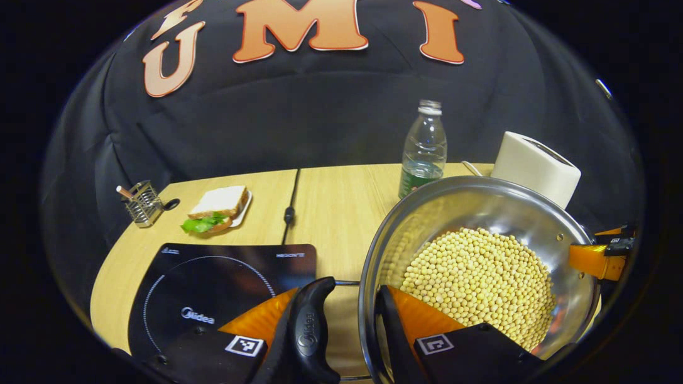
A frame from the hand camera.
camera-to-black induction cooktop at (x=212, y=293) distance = 17.2 cm
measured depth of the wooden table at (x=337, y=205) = 41.4 cm
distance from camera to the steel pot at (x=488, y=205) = 19.2 cm
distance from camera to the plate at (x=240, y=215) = 36.6 cm
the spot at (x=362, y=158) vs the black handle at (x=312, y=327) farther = The spot at (x=362, y=158)
